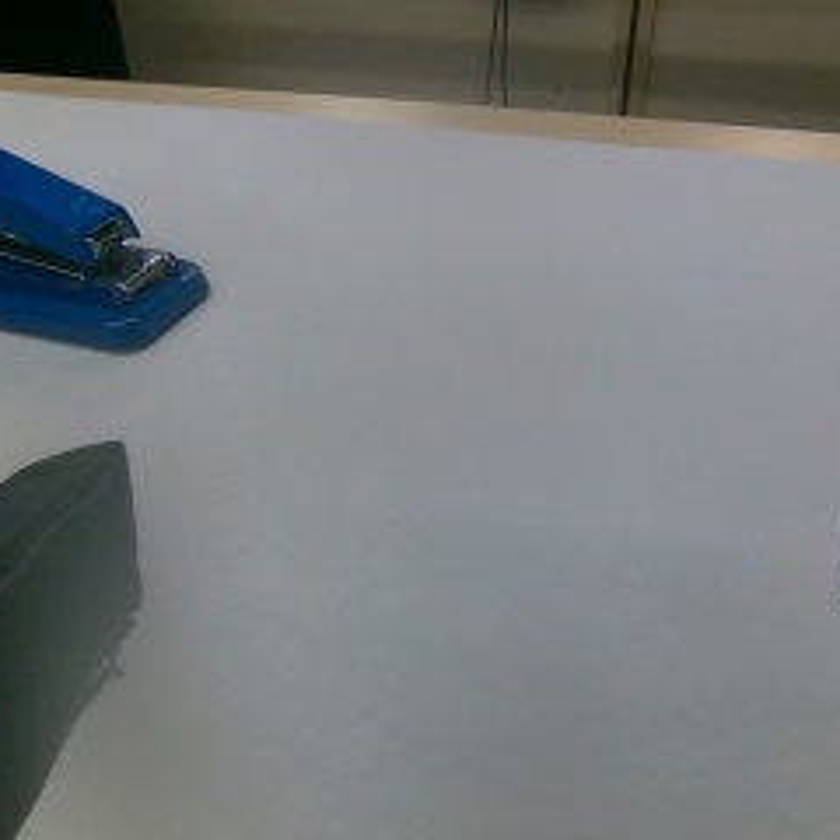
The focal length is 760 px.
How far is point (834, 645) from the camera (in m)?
0.163
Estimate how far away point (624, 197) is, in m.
0.328
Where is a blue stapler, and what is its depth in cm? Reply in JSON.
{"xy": [15, 260], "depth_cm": 27.7}
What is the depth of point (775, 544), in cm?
18.3
